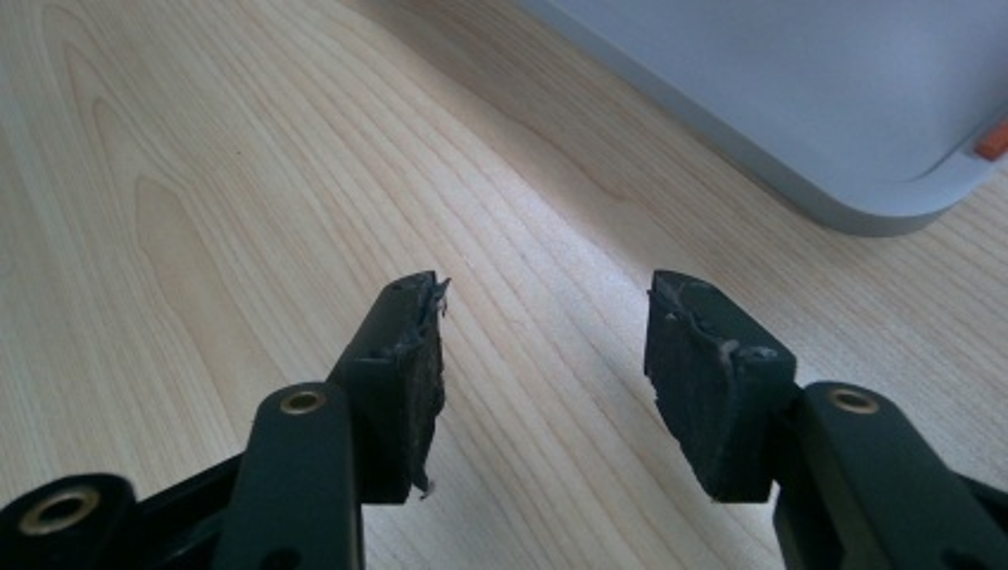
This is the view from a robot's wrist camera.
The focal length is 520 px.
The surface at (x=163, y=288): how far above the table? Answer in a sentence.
Its height is 0 mm.
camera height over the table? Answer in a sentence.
The camera is at 145 mm.
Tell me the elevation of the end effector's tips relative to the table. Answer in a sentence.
The tips are 38 mm up.
